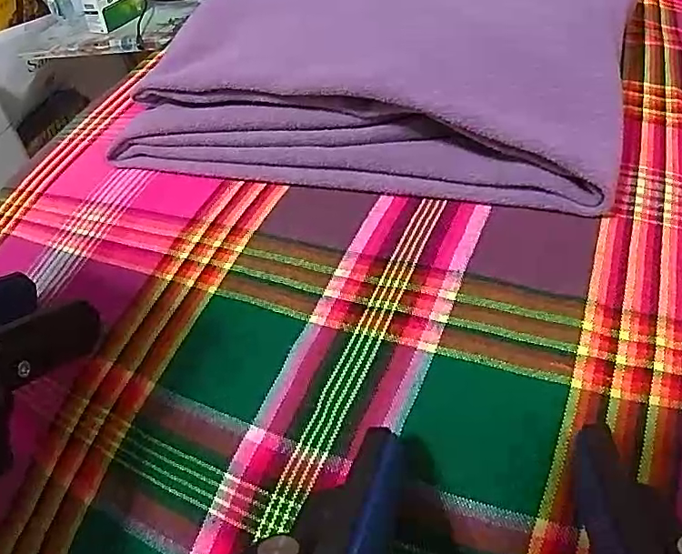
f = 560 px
Is the surface at 99,177 or the surface at 275,97 the nearer one?
(A) the surface at 275,97
(B) the surface at 99,177
A
Of the surface at 310,2 and the surface at 606,72, which sits deeper in the scene?
(A) the surface at 310,2
(B) the surface at 606,72
A
Give the depth of the surface at 445,76 relative to the camera.
(A) 38 mm
(B) 178 mm
(C) 82 mm
B
What's the as-the-crow-flies distance from the surface at 310,2 to the surface at 445,76?
(A) 93 mm
(B) 42 mm
A
